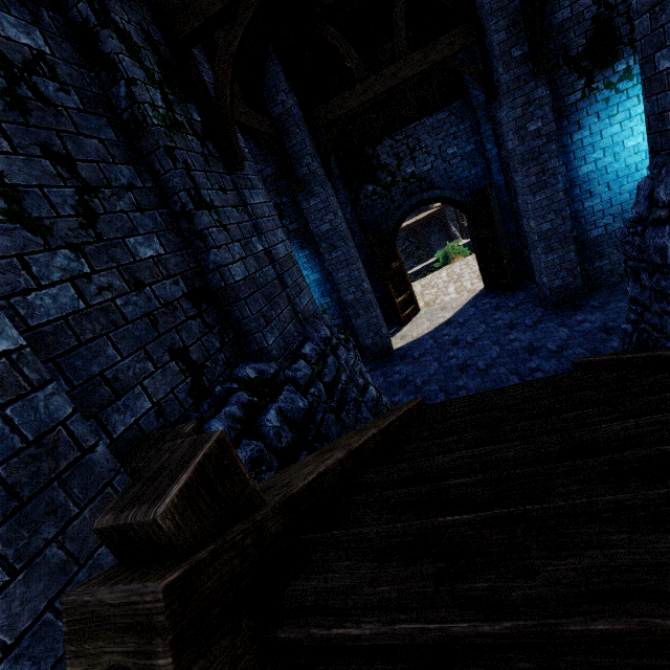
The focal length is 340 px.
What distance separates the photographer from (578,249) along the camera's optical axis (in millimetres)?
8523

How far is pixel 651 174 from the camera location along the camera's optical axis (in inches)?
147

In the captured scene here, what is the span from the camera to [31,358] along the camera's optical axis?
1536 mm

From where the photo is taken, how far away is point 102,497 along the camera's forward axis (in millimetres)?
1613

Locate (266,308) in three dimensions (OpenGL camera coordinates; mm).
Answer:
(-760, 296, -3715)

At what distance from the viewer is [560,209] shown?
8000 mm

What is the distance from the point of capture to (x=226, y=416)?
2.69 meters

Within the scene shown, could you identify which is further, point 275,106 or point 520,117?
point 275,106

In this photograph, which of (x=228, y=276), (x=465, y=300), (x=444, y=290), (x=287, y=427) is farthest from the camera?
(x=444, y=290)

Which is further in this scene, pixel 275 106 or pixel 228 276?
pixel 275 106

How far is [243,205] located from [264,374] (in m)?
2.14

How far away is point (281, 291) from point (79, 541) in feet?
10.3

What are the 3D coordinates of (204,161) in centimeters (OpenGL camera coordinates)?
(-134, 178, -345)

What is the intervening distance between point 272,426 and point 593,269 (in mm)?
9572

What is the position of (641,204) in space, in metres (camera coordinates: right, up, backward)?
(3.43, 1.46, -3.75)

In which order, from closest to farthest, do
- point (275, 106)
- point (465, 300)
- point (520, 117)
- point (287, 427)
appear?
point (287, 427) < point (520, 117) < point (275, 106) < point (465, 300)

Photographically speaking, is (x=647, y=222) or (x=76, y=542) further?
(x=647, y=222)

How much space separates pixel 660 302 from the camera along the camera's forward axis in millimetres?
3828

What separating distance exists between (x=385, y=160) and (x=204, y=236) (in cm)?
980

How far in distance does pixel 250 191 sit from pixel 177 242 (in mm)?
1558

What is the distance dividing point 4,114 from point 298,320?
10.4ft

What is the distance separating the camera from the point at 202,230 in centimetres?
317

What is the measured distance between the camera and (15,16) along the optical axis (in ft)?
7.52
